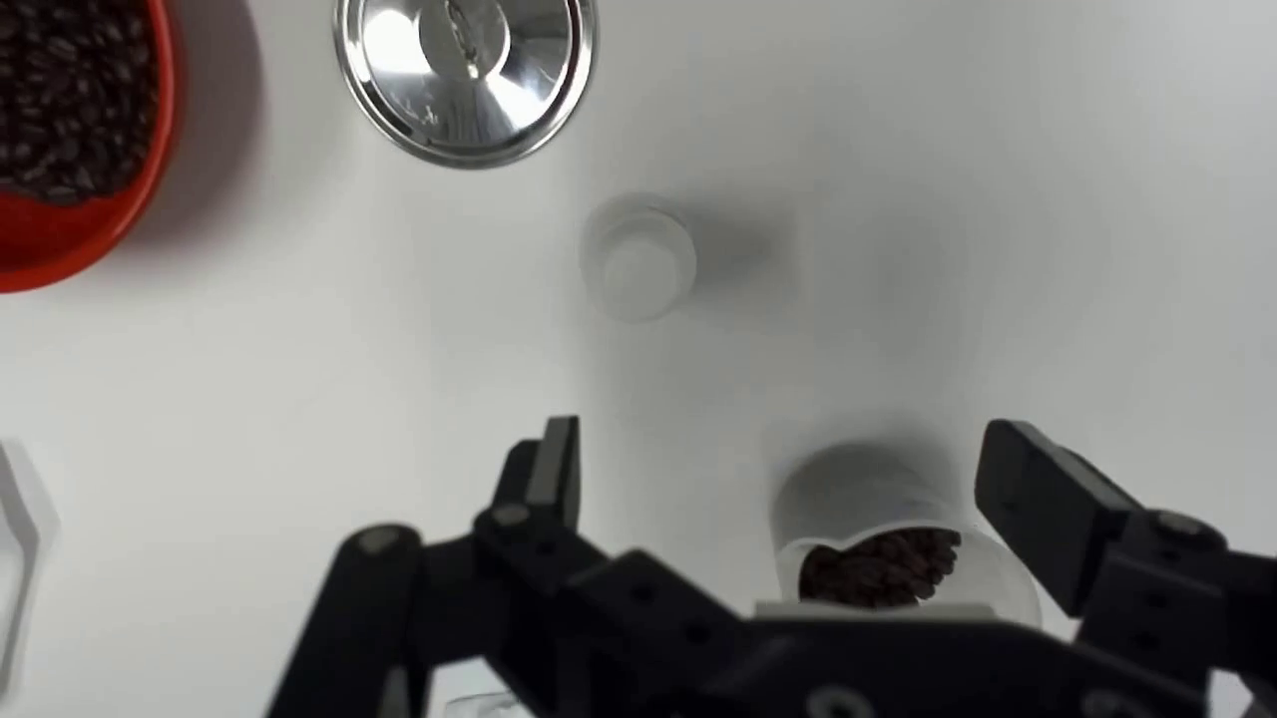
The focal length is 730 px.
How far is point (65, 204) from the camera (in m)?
0.292
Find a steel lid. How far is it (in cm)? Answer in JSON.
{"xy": [467, 68], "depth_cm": 28.3}
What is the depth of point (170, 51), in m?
0.237
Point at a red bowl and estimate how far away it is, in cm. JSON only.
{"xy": [55, 237], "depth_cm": 27.9}
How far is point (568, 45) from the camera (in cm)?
28.0
